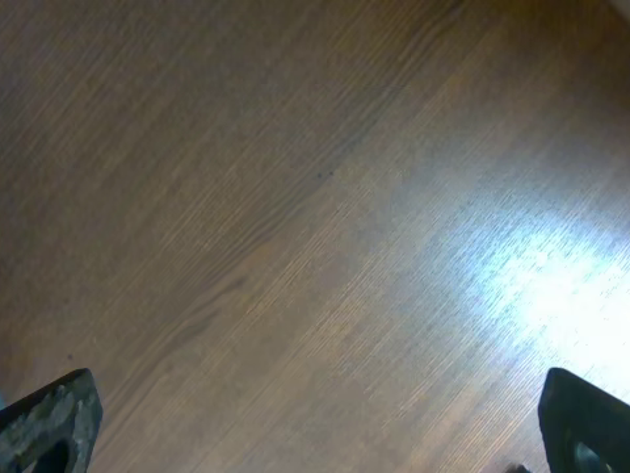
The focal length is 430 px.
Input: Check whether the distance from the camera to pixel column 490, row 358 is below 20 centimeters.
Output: no
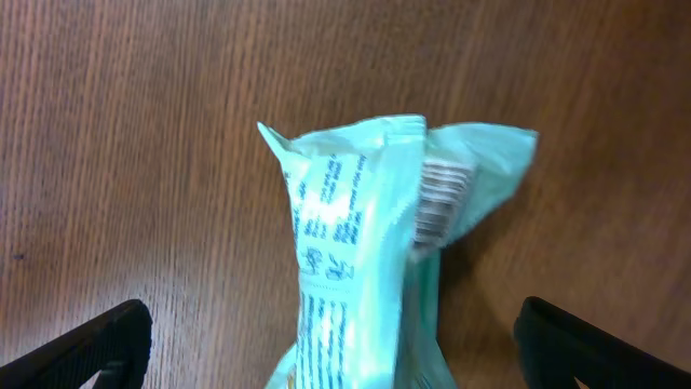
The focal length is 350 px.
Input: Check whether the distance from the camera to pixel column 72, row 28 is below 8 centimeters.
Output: no
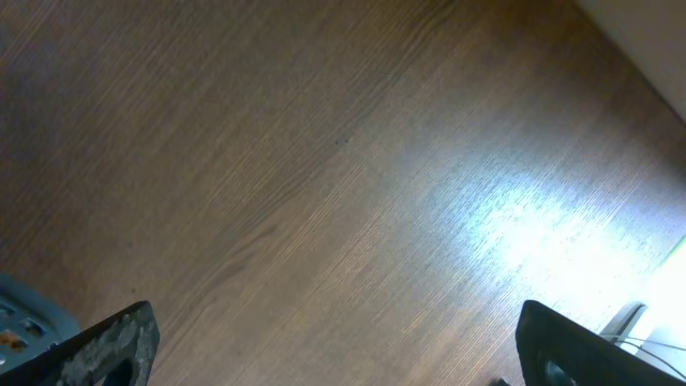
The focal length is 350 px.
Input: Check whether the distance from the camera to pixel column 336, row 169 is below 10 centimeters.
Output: no
